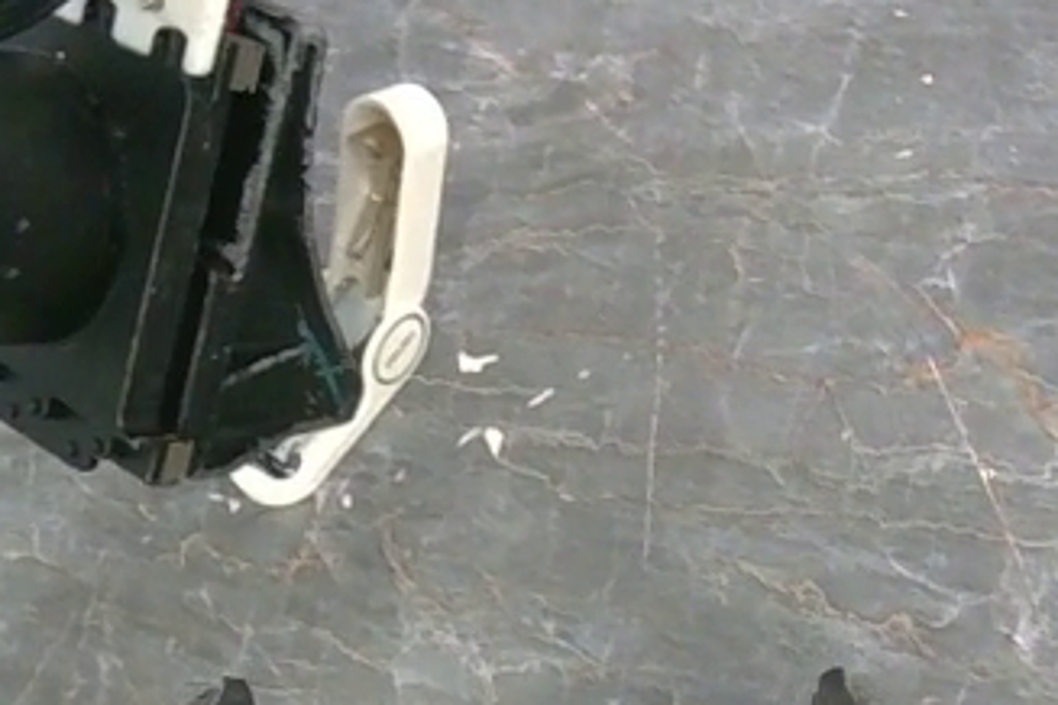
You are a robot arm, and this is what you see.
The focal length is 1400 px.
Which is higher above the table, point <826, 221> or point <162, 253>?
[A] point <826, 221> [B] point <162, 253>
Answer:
B
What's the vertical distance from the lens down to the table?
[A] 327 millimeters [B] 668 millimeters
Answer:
A
